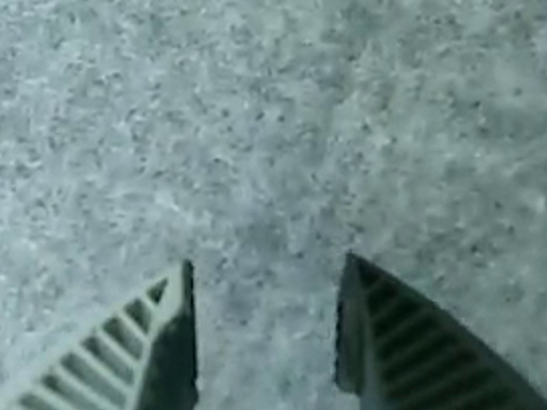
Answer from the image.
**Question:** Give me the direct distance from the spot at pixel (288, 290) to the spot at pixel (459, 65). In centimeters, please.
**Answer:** 4.8 cm.

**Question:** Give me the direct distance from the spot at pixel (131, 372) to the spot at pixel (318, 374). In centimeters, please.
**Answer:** 5.5 cm.

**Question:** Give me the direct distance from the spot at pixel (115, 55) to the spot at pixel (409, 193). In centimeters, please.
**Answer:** 5.6 cm.

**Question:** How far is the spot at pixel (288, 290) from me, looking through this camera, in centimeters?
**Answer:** 15.5 cm.

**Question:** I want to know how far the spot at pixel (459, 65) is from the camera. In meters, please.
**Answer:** 0.154 m.

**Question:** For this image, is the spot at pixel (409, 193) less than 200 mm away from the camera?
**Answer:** Yes.

